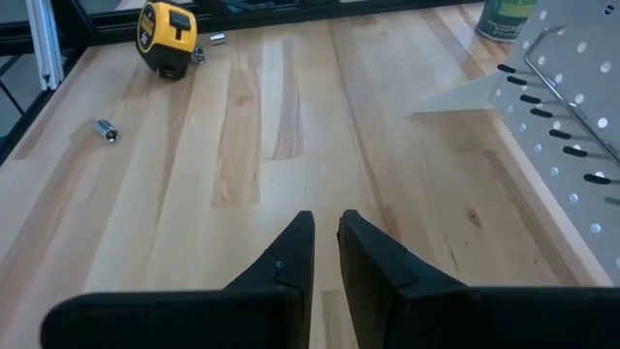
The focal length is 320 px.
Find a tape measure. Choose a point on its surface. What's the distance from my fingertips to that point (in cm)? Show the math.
Where the fingertips would meet: at (338, 227), depth ≈ 10.9 cm
Tape measure: at (167, 24), depth ≈ 36.3 cm
Ahead = object depth - fingertip depth = 36.3 - 10.9 = 25.4 cm
Right of the fingertips ≈ -17.4 cm
Down from the fingertips ≈ -19.0 cm
Total distance = √(ahead² + right² + down²) = √(25.4² + (-17.4)² + (-19.0)²) = 36.2 cm
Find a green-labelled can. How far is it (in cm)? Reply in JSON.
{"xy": [491, 23], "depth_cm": 40.2}
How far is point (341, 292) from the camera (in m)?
0.220
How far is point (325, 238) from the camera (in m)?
0.247
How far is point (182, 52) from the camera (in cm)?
38.0
